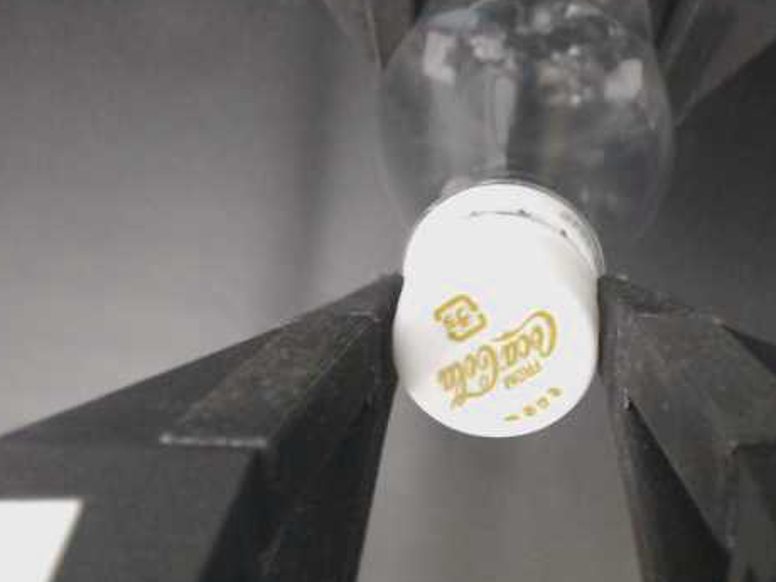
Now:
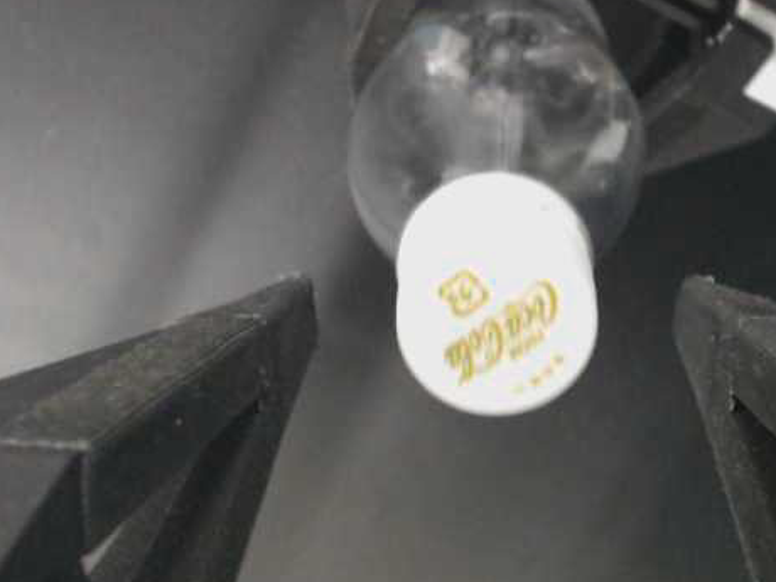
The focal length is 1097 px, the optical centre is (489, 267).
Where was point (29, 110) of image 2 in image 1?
[138, 220]
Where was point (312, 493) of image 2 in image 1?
[516, 486]
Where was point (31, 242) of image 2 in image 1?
[184, 335]
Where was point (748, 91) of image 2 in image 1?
out of view
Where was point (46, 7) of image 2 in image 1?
[116, 124]
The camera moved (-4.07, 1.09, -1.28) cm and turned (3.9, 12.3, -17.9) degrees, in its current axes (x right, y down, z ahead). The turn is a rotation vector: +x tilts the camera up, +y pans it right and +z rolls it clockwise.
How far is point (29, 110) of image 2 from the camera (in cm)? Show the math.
Match in image 1: (138, 220)
Lens distortion: small
Without the rotation = (138, 220) rotated by (-3.9, -12.3, 17.9) degrees = (-115, 139)
Shift in x = -115 - 29 = -144 px
Pixels from centre = -115 - 489 = -604 px
Depth = (focal length × move right - pixels from centre × move ahead) / shift = (1097 × (-4.07) - (-604) × (-1.28)) / (-144) = (-4464.79 - 773.12) / (-144) = -5237.91 / (-144) = 36.4 cm
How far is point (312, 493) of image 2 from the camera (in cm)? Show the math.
Match in image 1: (516, 486)
Lens distortion: small
Without the rotation = (516, 486) rotated by (-3.9, -12.3, 17.9) degrees = (196, 530)
Shift in x = 196 - 312 = -116 px
Pixels from centre = 196 - 489 = -293 px
Depth = (focal length × move right - pixels from centre × move ahead) / shift = (1097 × (-4.07) - (-293) × (-1.28)) / (-116) = (-4464.79 - 375.04) / (-116) = -4839.83 / (-116) = 41.7 cm
